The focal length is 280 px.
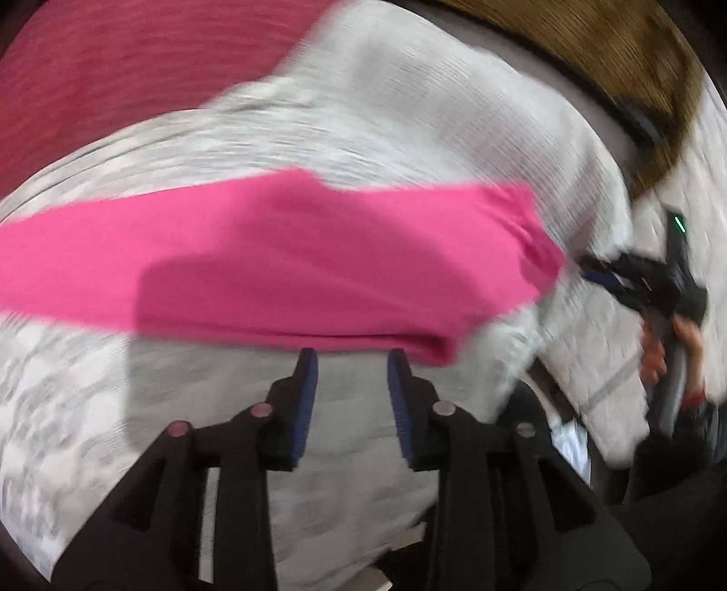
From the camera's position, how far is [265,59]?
348 millimetres

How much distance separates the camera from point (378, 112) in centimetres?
40.1

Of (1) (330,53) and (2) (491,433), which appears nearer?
(2) (491,433)

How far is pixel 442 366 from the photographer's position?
0.216 metres

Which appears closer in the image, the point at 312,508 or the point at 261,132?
the point at 312,508

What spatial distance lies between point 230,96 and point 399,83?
0.285m

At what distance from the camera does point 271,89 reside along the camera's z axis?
0.385 metres

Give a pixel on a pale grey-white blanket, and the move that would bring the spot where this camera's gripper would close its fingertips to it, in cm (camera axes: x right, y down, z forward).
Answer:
[408,112], offset (8.8, -31.6, 24.7)

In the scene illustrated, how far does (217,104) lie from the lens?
1.178 ft

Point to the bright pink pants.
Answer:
(271, 255)

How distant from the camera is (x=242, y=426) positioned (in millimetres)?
70

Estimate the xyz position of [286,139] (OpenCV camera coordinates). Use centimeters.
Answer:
(-9.7, -21.9, 36.1)

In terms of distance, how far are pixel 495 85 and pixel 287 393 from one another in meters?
0.435

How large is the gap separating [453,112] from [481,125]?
4.7cm

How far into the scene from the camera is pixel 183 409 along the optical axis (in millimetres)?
152

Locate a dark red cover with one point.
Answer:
(112,68)

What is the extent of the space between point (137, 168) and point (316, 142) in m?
0.263

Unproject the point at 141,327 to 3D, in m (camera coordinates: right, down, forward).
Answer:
(-0.163, 0.029, 0.171)

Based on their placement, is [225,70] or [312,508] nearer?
[312,508]

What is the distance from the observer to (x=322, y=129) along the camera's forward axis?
0.395m
